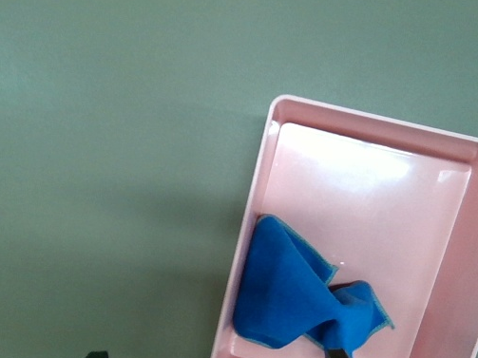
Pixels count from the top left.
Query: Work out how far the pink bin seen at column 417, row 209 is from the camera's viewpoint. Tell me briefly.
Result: 42.3 cm.
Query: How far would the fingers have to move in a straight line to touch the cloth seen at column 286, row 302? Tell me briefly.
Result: roughly 22.3 cm
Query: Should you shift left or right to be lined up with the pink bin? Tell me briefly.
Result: It's right for the pink bin.
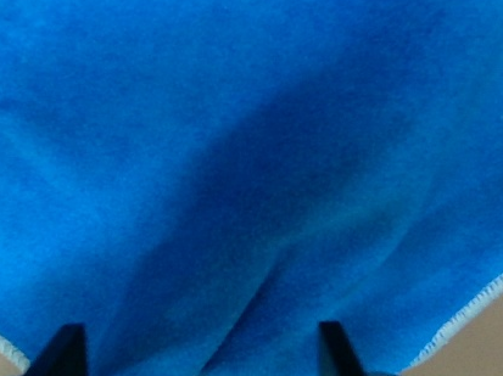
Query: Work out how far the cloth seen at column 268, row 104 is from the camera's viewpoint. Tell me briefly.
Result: 15.4 cm.
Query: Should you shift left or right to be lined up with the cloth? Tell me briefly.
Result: It's right for the cloth.
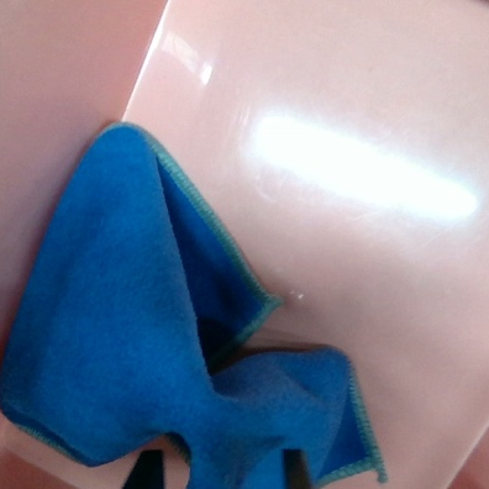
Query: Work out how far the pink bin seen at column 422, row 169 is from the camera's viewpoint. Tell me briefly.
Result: 21.1 cm.
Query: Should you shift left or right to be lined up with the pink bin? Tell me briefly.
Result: It's right for the pink bin.
